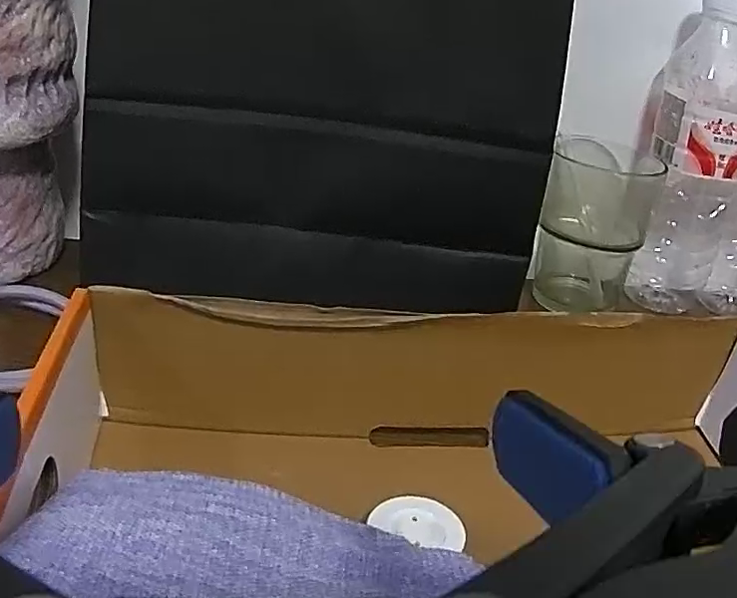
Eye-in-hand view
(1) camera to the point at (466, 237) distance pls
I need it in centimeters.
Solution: approx. 41.6 cm
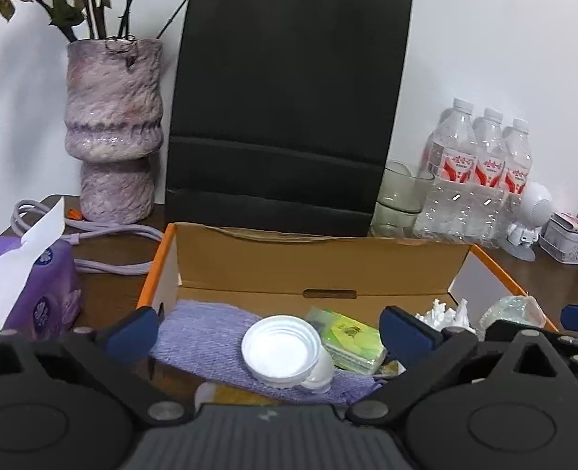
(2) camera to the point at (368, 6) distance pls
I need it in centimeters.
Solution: approx. 32.2 cm
